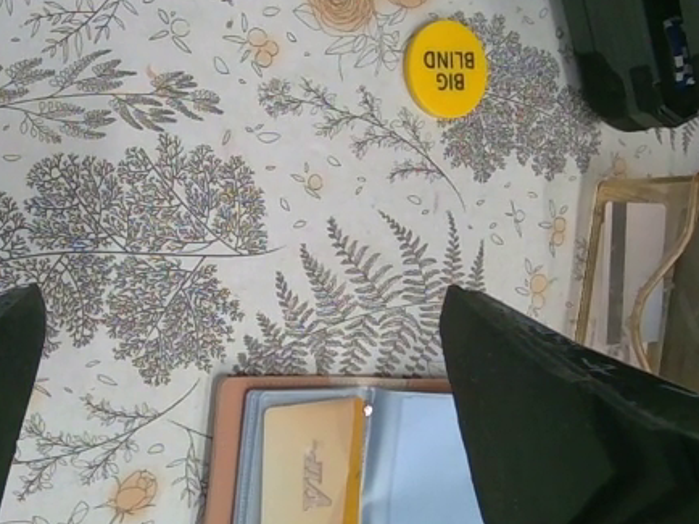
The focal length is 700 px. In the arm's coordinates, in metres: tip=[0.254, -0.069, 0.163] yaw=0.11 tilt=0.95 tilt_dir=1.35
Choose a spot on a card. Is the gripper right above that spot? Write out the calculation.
Card: at (316, 429)
Where the gripper would land: (96, 263)
Offset right in the image ~ 0.100 m
Offset up in the image ~ -0.078 m
Image right, in the arm's axes = (cos(yaw), sin(yaw)) = (cos(0.11), sin(0.11)) = (0.994, 0.110)
Image up, in the arm's axes = (-sin(yaw), cos(yaw)) = (-0.110, 0.994)
Move = offset right * image right + offset up * image up = 0.100 * (0.994, 0.110) + (-0.078) * (-0.110, 0.994) = (0.108, -0.067) m
Goal = tip + move = (0.254, -0.069) + (0.108, -0.067) = (0.362, -0.136) m
Length of the move = sqrt(0.108**2 + (-0.067)**2) = 0.127 m
Lined up (within 0.02 m)? 0.127 >= 0.02, so no
